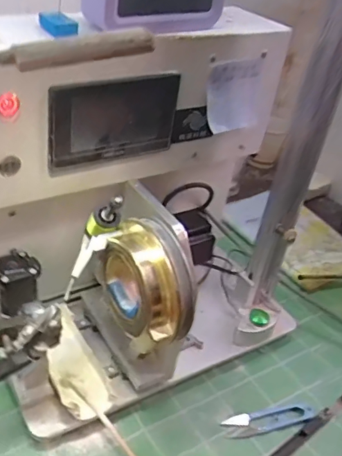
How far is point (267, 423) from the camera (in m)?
0.52
